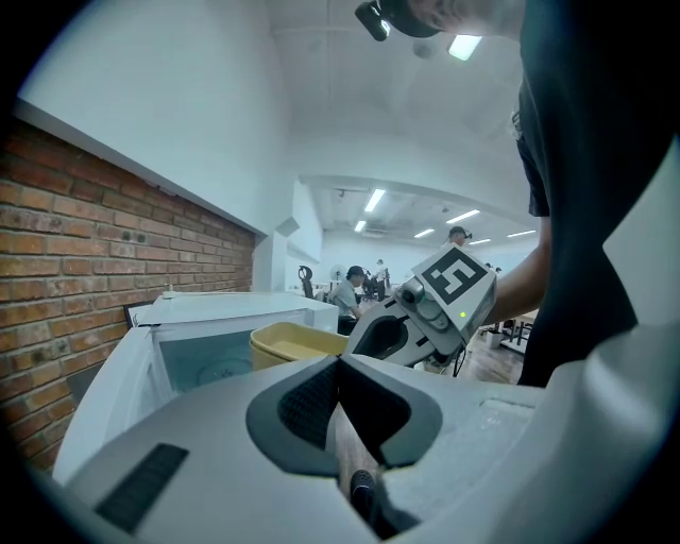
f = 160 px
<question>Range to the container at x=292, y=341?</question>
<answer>0.284 meters</answer>
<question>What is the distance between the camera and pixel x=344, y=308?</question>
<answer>1.841 meters</answer>
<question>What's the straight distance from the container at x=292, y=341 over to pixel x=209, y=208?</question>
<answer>0.905 meters</answer>
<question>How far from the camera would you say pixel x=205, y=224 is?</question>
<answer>0.774 meters</answer>
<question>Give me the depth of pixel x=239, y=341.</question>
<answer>0.492 meters</answer>
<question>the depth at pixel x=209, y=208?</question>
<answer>0.711 meters</answer>
